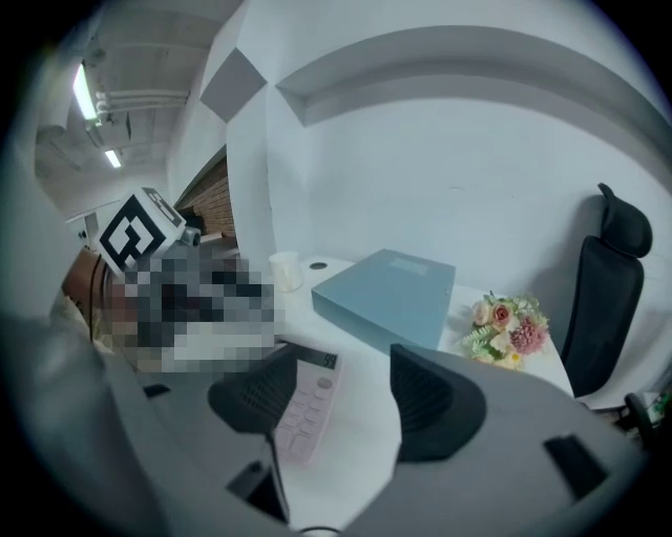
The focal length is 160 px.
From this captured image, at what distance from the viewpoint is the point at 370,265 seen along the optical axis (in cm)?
41.7

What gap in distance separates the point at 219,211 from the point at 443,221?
1.685m

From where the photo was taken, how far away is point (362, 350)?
25.3cm

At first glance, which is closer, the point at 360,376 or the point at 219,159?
the point at 360,376

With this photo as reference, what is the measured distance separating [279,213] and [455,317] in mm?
657

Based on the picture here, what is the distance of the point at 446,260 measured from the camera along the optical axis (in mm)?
482

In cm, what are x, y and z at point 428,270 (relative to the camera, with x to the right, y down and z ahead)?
(23.2, 1.3, 39.5)

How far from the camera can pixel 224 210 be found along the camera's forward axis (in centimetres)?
115.3

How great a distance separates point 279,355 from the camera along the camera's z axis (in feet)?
0.257

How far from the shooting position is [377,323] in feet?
0.763

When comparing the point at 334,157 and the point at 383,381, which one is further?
the point at 334,157

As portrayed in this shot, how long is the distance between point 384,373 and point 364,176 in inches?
22.83

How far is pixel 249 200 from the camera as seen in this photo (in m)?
0.610

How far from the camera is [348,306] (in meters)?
0.268

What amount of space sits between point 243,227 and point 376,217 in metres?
0.647

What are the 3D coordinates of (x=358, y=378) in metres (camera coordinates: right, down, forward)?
(0.024, 0.171, 0.208)

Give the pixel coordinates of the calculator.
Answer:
[306,402]
